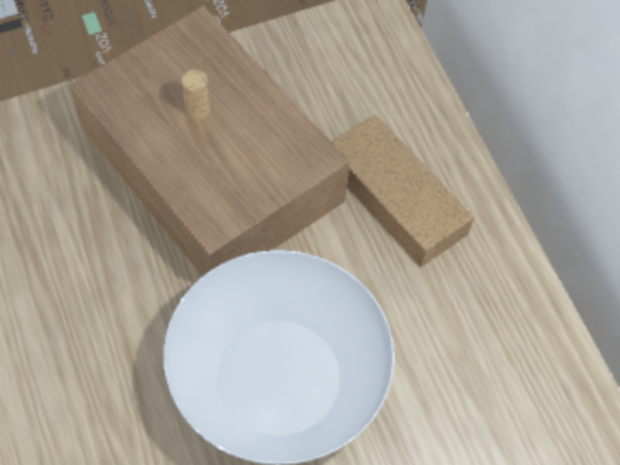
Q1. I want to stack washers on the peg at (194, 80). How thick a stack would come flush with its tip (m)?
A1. 0.03

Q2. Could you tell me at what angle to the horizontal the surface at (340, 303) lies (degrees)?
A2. 53

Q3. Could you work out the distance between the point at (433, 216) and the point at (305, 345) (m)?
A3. 0.13

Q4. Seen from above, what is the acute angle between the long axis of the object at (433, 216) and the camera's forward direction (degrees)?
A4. 42

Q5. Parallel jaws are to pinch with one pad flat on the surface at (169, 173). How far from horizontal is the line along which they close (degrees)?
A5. 90

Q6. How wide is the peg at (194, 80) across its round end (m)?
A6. 0.02

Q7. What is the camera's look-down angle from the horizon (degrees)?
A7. 61

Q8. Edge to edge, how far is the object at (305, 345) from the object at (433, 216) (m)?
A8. 0.06

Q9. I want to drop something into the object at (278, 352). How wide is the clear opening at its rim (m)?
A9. 0.15

